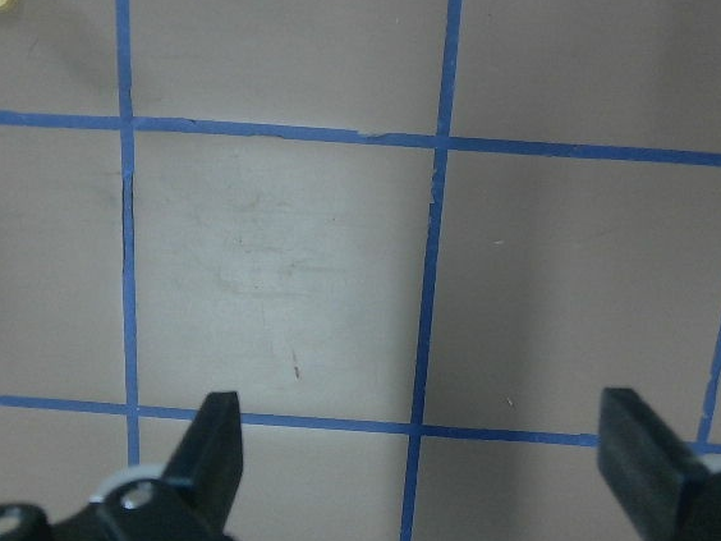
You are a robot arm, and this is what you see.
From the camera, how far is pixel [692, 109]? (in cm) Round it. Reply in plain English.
The image puts pixel [692, 109] at a depth of 43 centimetres.
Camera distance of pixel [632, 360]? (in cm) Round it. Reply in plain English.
From the viewpoint of this photo, pixel [632, 360] is 48 centimetres away.
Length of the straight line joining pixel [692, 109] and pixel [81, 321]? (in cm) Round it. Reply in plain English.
The direct distance between pixel [692, 109] and pixel [81, 321] works out to 50 centimetres.
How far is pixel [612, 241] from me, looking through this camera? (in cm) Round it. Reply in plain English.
From where the picture was taken, pixel [612, 241] is about 46 centimetres away.
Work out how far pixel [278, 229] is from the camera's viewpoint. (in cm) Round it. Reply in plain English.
From the viewpoint of this photo, pixel [278, 229] is 47 centimetres away.
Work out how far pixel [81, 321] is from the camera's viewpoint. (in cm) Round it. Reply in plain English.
Pixel [81, 321] sits 49 centimetres from the camera.
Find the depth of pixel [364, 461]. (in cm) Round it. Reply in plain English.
The camera is separated from pixel [364, 461] by 51 centimetres.
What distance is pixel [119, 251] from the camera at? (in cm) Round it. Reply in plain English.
Pixel [119, 251] appears at a camera distance of 47 centimetres.
